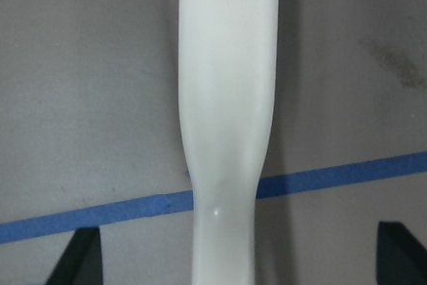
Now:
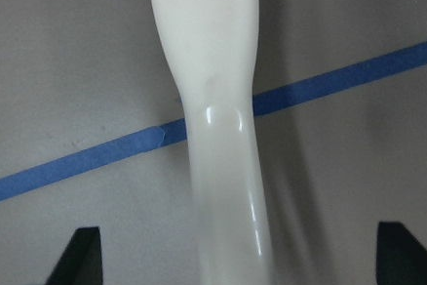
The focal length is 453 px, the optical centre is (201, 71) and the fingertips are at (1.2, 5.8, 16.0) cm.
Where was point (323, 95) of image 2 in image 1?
[317, 188]
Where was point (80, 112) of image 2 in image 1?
[94, 172]
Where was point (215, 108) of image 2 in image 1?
[223, 209]
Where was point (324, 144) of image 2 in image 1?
[312, 233]
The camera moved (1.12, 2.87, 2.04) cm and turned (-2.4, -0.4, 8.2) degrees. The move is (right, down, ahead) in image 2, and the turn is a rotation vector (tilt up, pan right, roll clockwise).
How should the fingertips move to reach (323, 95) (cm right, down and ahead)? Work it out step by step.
Match in image 1: (317, 188)
Lens distortion: small
With the camera's turn undone = (317, 188) rotated by (2.4, 0.4, -8.2) degrees = (333, 150)
Disparity in y = 150 - 95 = 55 px
Pixels from centre = 150 - 71 = 79 px
Depth = (focal length * move down - pixels from centre * move ahead) / disparity = (453 * 2.87 - 79 * 2.04) / 55 = (1300.11 - 161.16) / 55 = 1138.95 / 55 = 20.7 cm
Right of the camera = (x - centre x) * depth / focal length = (323 - 201) * 20.7 / 453 = 5.6 cm
Down from the camera = (y - centre y) * depth / focal length = (95 - 71) * 20.7 / 453 = 1.1 cm
From the fingertips = (right, down, depth) - fingertips = (5.6, 1.1, 20.7) - (1.2, 5.8, 16.0) = (4.4, -4.7, 4.7) cm
Between the fingers? no
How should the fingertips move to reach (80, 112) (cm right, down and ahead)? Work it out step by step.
Match in image 1: (94, 172)
Lens distortion: small
With the camera's turn undone = (94, 172) rotated by (2.4, 0.4, -8.2) degrees = (112, 166)
Disparity in y = 166 - 112 = 54 px
Pixels from centre = 166 - 71 = 95 px
Depth = (focal length * move down - pixels from centre * move ahead) / disparity = (453 * 2.87 - 95 * 2.04) / 54 = (1300.11 - 193.8) / 54 = 1106.31 / 54 = 20.5 cm
Right of the camera = (x - centre x) * depth / focal length = (80 - 201) * 20.5 / 453 = -5.5 cm
Down from the camera = (y - centre y) * depth / focal length = (112 - 71) * 20.5 / 453 = 1.9 cm
From the fingertips = (right, down, depth) - fingertips = (-5.5, 1.9, 20.5) - (1.2, 5.8, 16.0) = (-6.7, -3.9, 4.5) cm
Between the fingers? no
